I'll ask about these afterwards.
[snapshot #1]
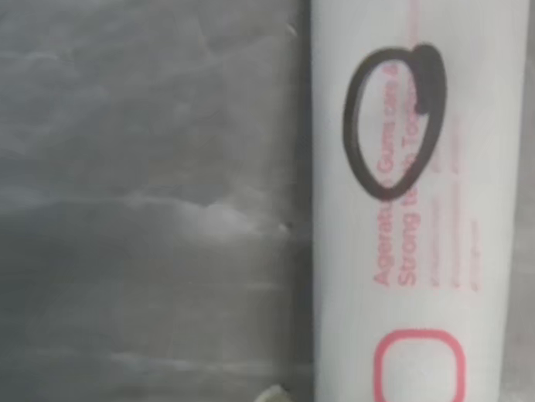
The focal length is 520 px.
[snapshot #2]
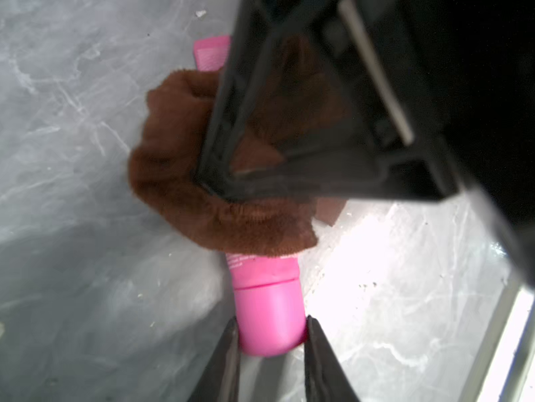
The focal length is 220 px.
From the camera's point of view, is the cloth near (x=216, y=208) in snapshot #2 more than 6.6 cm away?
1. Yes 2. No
1.
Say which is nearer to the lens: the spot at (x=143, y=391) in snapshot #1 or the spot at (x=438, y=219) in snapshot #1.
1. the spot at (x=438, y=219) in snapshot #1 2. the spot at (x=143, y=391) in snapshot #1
1.
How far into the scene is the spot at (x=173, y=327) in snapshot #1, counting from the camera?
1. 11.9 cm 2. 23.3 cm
1.
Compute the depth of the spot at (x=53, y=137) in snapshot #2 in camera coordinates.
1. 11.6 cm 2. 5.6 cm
1.
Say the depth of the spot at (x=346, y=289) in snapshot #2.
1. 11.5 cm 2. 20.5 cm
1.
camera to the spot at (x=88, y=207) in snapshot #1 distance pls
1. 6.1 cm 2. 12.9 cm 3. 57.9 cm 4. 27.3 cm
2.
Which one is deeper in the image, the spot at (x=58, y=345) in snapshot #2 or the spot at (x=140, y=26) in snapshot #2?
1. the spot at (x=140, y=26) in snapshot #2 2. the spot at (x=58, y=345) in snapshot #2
1.
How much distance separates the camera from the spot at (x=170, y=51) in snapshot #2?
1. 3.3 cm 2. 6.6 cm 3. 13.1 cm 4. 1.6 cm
3.
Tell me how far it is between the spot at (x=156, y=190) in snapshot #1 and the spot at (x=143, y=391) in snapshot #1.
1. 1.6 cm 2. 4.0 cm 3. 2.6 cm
2.
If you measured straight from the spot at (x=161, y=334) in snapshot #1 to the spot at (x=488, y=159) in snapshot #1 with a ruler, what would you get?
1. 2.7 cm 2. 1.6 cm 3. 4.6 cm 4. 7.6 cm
4.
